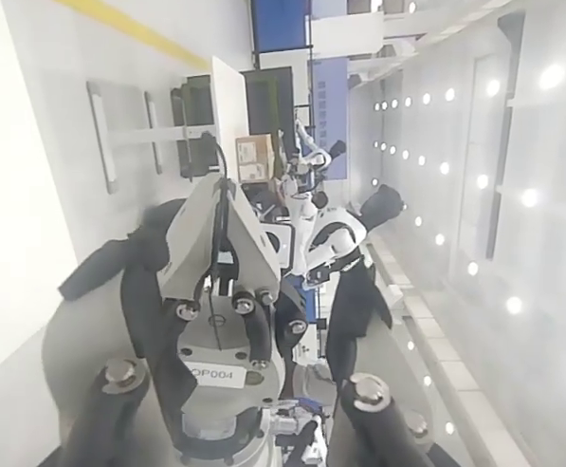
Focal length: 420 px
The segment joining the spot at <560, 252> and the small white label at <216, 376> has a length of 5.82 m.
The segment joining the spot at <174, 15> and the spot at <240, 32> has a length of 2.72 m.
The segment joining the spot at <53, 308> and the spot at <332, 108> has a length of 6.46 m.
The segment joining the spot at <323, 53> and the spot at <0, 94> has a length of 6.58 m.
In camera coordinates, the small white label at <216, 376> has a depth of 0.20 m.
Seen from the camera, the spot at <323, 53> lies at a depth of 6.56 m.
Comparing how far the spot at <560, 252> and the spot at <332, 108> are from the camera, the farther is the spot at <332, 108>.
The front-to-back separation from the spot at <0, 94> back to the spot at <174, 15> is 2.97 m.
